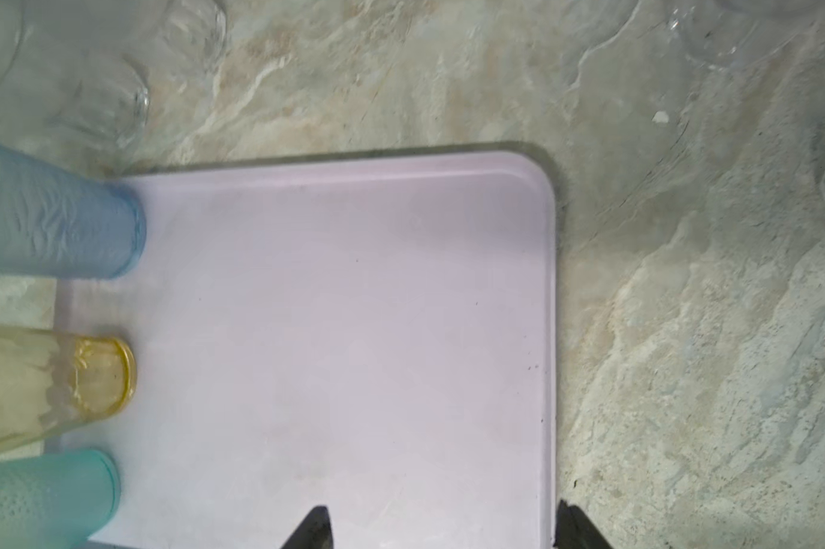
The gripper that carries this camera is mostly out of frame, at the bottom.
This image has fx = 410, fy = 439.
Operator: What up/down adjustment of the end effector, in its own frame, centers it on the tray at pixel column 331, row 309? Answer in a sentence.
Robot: The TCP, moving up or down in the tool frame to center on the tray at pixel column 331, row 309, needs to go 4.5 cm down.
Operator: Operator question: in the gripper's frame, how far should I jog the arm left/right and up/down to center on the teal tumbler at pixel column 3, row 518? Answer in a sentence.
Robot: Shift 25.2 cm to the left and 12.6 cm down.
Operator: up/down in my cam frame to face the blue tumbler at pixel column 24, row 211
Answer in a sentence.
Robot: Camera frame says up.
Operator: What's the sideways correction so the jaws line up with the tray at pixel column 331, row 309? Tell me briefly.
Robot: Should be 7.1 cm to the left.
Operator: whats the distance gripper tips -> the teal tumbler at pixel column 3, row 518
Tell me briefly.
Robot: About 29.8 cm straight-line.
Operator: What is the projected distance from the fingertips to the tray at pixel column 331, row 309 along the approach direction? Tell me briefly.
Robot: 18.4 cm along the approach axis.
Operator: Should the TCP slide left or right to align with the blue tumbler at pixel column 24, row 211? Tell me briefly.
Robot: Left!
